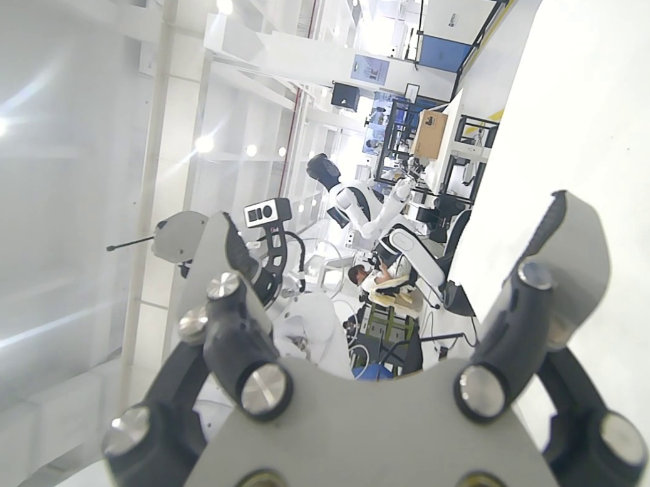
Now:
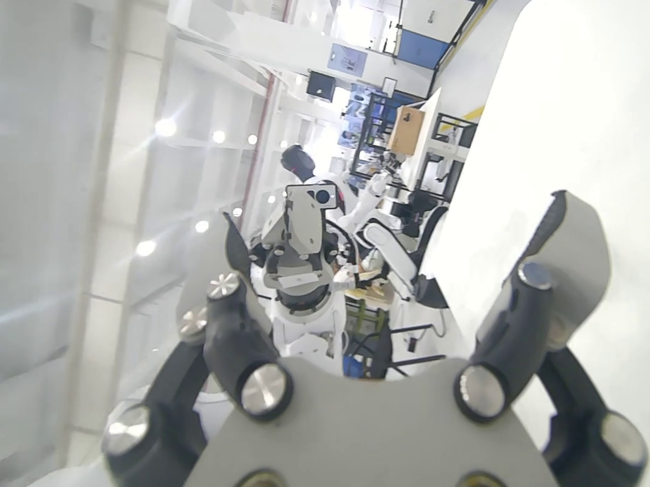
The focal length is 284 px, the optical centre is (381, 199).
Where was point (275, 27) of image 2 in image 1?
[301, 44]
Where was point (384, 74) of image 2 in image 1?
[406, 81]
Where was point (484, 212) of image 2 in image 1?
[505, 213]
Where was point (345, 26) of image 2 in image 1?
[367, 37]
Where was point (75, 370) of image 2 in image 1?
[128, 371]
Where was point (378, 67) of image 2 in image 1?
[400, 74]
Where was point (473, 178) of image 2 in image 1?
[495, 180]
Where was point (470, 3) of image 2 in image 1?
[492, 3]
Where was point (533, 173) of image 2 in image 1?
[553, 170]
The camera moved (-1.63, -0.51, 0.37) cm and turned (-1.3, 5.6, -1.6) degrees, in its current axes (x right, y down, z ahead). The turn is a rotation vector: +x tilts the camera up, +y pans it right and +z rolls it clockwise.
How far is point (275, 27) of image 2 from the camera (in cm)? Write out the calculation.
Same point in image 1: (301, 44)
Lens distortion: small
With the camera's turn undone = (301, 44) rotated by (1.3, -5.6, 1.6) degrees = (274, 28)
Shift in x = 274 - 275 = -1 px, too small to triangulate
Depth ≈ 448.6 cm
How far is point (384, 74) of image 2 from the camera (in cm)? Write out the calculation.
Same point in image 1: (406, 81)
Lens distortion: small
With the camera's turn undone = (406, 81) rotated by (1.3, -5.6, 1.6) degrees = (382, 74)
Shift in x = 382 - 384 = -2 px, too small to triangulate
Depth ≈ 509.8 cm
